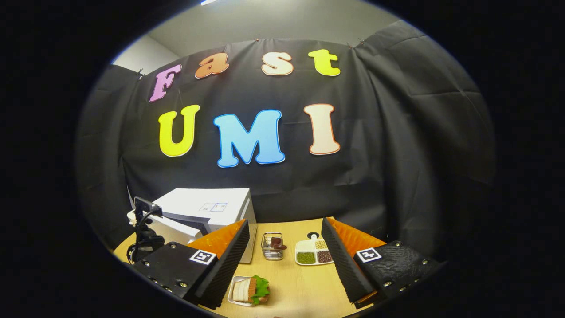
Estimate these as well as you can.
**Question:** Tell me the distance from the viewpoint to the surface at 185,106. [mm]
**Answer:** Approximately 601mm.

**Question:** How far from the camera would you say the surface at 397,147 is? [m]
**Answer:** 0.539m or so.

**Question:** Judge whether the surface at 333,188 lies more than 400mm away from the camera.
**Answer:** yes

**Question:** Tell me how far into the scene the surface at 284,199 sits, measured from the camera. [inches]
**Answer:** About 26.7in from the camera.

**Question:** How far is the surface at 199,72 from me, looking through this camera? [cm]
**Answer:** Somewhere near 58.8cm.

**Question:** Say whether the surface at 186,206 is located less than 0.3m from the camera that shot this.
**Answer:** no

